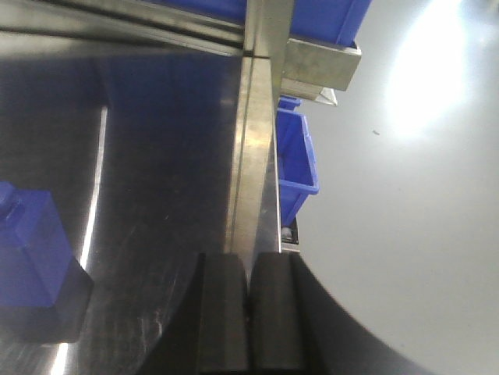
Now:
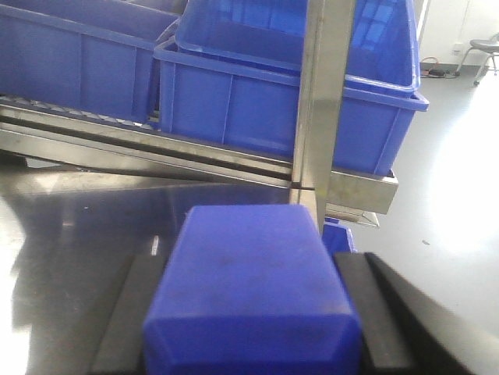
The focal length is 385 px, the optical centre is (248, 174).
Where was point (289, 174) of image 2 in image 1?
[241, 41]
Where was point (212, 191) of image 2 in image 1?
[148, 57]
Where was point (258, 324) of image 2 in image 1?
out of view
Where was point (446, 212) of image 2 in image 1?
[398, 103]
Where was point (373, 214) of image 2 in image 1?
[332, 91]
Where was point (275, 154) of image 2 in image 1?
[224, 15]
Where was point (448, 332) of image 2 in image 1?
on the gripper
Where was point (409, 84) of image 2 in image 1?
out of view
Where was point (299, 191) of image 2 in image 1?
[252, 60]
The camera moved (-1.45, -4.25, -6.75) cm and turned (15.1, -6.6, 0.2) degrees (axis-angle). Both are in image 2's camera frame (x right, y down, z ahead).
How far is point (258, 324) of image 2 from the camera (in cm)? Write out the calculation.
In image 1: out of view, so can't triangulate
Estimated depth: about 7.6 cm
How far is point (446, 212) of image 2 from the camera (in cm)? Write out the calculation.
In image 1: (398, 103)
Lens distortion: small
Without the rotation = (398, 103) rotated by (-15.1, 6.6, -0.2) degrees = (449, 204)
Disparity in y = 204 - 212 = -8 px, too small to triangulate
Estimated depth: about 192.4 cm
